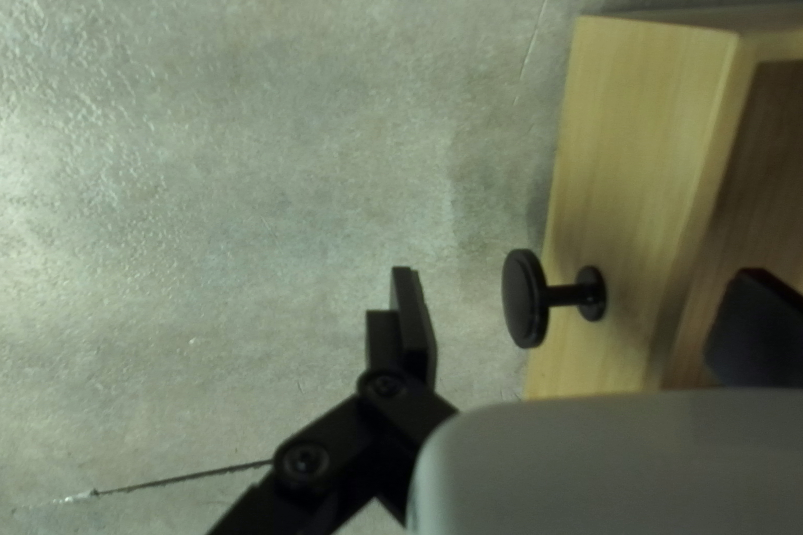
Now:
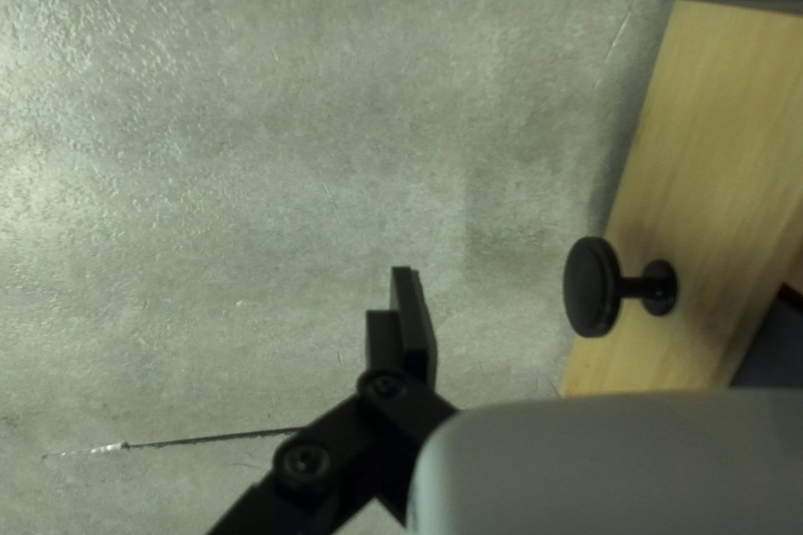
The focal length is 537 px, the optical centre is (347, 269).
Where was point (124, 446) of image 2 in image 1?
[93, 493]
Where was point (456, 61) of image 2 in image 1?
[375, 89]
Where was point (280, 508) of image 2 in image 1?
on the gripper
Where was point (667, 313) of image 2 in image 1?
[600, 317]
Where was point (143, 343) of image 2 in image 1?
[101, 388]
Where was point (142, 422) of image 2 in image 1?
[109, 468]
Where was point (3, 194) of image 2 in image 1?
out of view
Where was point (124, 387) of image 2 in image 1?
[86, 434]
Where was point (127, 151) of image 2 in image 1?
[63, 201]
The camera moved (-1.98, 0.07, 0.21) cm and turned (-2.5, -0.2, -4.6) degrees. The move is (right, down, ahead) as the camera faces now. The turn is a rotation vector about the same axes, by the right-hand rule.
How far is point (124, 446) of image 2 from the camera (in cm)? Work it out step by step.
Same point in image 1: (93, 493)
Lens distortion: small
With the camera's turn undone = (93, 493) rotated by (2.5, 0.2, 4.6) degrees = (83, 445)
Disparity in x = 83 - 124 = -41 px
Pixels from centre = 83 - 347 = -264 px
Depth = (focal length * move right - pixels from centre * move ahead) / disparity = (537 * (-1.98) - (-264) * 0.21) / (-41) = (-1063.26 - (-55.44)) / (-41) = -1007.82 / (-41) = 24.6 cm
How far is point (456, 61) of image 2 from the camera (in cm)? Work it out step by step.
Same point in image 1: (375, 89)
Lens distortion: small
With the camera's turn undone = (375, 89) rotated by (2.5, 0.2, 4.6) degrees = (393, 65)
Disparity in x = 393 - 456 = -63 px
Pixels from centre = 393 - 347 = 46 px
Depth = (focal length * move right - pixels from centre * move ahead) / disparity = (537 * (-1.98) - 46 * 0.21) / (-63) = (-1063.26 - 9.66) / (-63) = -1072.92 / (-63) = 17.0 cm
